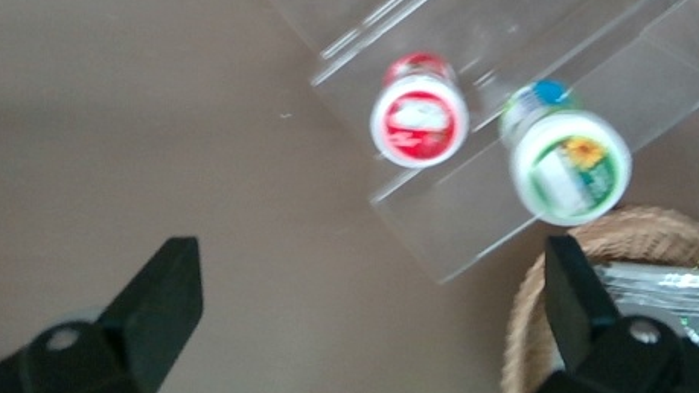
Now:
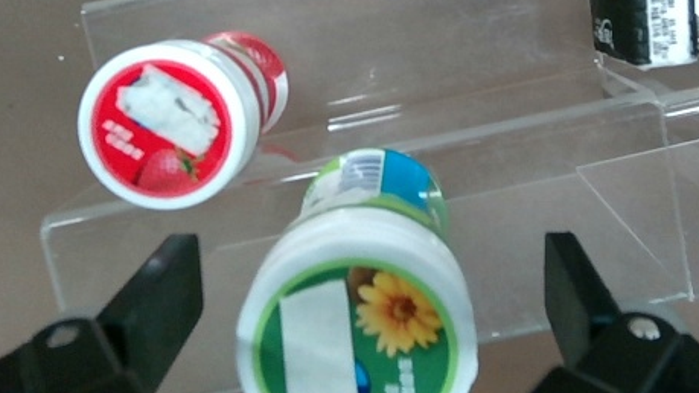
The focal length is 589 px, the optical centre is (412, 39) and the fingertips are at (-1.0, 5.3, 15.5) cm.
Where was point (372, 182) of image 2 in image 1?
[538, 104]
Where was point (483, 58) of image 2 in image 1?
[554, 3]
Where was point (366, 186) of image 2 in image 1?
[538, 106]
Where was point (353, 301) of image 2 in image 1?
[561, 156]
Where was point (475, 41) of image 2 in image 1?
out of view
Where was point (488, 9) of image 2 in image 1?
out of view
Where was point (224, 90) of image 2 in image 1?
[441, 93]
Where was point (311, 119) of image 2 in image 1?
[468, 84]
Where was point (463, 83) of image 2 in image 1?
[550, 21]
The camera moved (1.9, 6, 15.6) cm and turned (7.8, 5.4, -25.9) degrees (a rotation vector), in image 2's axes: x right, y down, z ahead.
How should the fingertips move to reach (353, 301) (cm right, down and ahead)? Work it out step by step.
Match in image 1: (561, 156)
Lens distortion: small
Corrected for the turn = (561, 156) rotated by (-7.8, -5.4, 25.9) degrees = (424, 281)
Disparity in x = 424 - 353 = 71 px
Pixels from centre = 424 - 412 = 12 px
Depth = (focal length × move right - pixels from centre × move ahead) / disparity = (589 × 1.9 - 12 × 15.6) / 71 = (1119.1 - 187.2) / 71 = 931.9 / 71 = 13.1 cm
Right of the camera = (x - centre x) × depth / focal length = (353 - 412) × 13.1 / 589 = -1.3 cm
Down from the camera = (y - centre y) × depth / focal length = (301 - 39) × 13.1 / 589 = 5.8 cm
From the fingertips = (right, down, depth) - fingertips = (-1.3, 5.8, 13.1) - (-1.0, 5.3, 15.5) = (-0.3, 0.5, -2.4) cm
Would closing now pinch that exact spot? yes
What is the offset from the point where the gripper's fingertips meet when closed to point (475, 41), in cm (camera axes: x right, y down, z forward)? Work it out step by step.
Match in image 1: out of view, so can't triangulate
Depth by eye ≈ 30.4 cm
Right of the camera = (x - centre x) × depth / focal length = (475 - 412) × 30.4 / 589 = 3.3 cm
Down from the camera = (y - centre y) × depth / focal length = (41 - 39) × 30.4 / 589 = 0.1 cm
From the fingertips = (right, down, depth) - fingertips = (3.3, 0.1, 30.4) - (-1.0, 5.3, 15.5) = (4.3, -5.2, 14.9) cm
Would closing now pinch that exact spot? no
